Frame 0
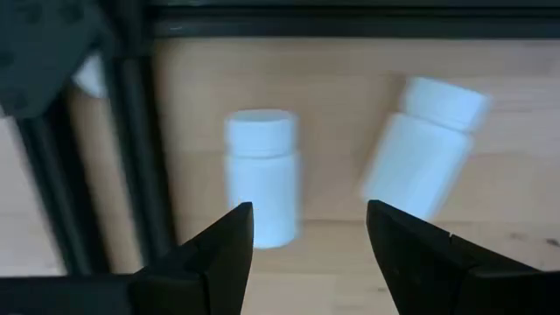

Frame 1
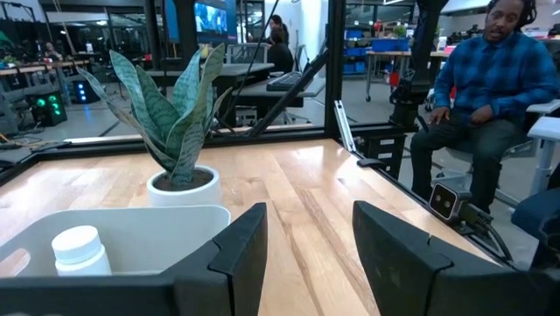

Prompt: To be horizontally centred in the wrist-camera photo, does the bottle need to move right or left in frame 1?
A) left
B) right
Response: B

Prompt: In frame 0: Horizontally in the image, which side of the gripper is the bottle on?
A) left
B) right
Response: B

